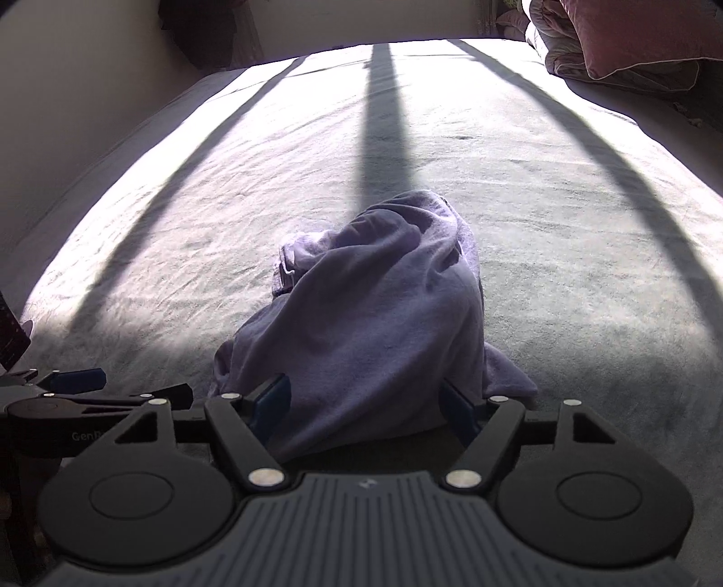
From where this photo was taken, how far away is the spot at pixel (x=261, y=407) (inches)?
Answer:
The spot at pixel (x=261, y=407) is at a depth of 4.1 inches.
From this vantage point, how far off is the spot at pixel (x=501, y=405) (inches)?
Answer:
Looking through the camera, the spot at pixel (x=501, y=405) is about 3.4 inches away.
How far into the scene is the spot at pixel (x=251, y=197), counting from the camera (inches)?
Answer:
Along the camera's viewing axis, the spot at pixel (x=251, y=197) is 15.2 inches out.
